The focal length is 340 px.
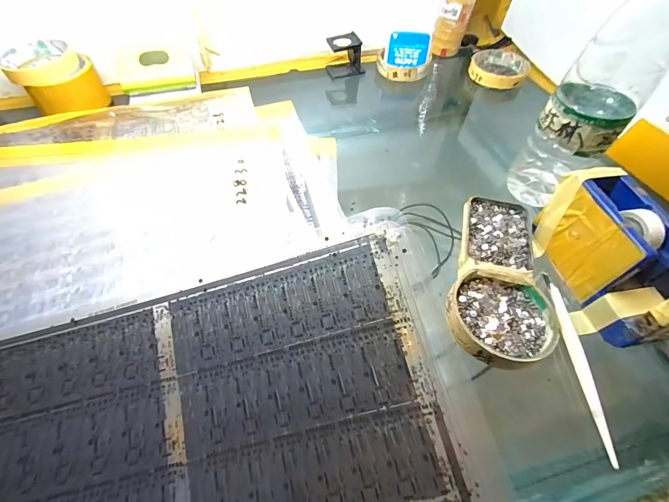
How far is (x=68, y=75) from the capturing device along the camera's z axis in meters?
0.434

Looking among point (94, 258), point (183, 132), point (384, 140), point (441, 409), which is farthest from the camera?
point (384, 140)

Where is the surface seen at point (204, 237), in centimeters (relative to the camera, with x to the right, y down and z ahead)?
(-13.0, -1.4, 33.8)

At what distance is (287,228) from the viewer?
35.2 cm

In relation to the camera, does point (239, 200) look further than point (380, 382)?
Yes

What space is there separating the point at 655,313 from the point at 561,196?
0.373ft

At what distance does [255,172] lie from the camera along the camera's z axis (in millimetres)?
391

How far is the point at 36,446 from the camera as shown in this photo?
0.234m

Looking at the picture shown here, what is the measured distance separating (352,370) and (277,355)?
0.173ft

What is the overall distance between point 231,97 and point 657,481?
1.858ft

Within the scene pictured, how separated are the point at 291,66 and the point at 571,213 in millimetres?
455

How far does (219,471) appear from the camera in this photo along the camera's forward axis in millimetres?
227

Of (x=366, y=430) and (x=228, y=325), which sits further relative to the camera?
(x=228, y=325)

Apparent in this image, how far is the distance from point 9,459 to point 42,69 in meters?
0.443

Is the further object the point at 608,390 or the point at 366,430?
the point at 608,390

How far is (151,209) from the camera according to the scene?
357 millimetres

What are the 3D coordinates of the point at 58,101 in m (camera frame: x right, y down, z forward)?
(-0.371, -0.201, 0.436)

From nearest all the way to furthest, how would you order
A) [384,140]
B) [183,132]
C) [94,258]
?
[94,258] < [183,132] < [384,140]

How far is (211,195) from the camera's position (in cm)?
36.9

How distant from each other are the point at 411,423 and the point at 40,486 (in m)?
0.242

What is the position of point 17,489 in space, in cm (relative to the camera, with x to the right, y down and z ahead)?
(-20.5, 15.3, 22.3)

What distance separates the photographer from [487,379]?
0.452 metres

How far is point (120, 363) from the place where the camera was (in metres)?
0.247
